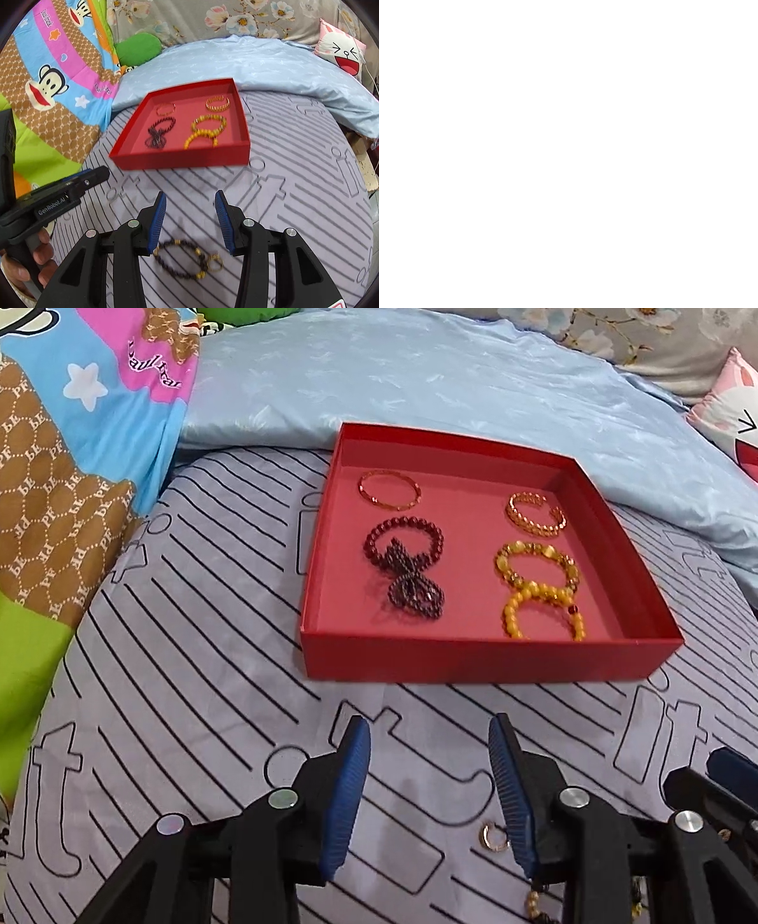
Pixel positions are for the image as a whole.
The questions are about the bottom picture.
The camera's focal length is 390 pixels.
Of pixel <405, 904> and pixel <317, 669>, the shallower in depth is pixel <405, 904>.
Between pixel <476, 627> and the tray at <477, 658>, the one that comes first in depth is the tray at <477, 658>.
Pixel <247, 556> has a depth from the camera of 28.1 cm.
The real-world distance between pixel <317, 669> and the tray at <477, 658> is approximately 8.7 cm.
For pixel <414, 739> versus pixel <420, 358>, the deeper object is pixel <420, 358>.
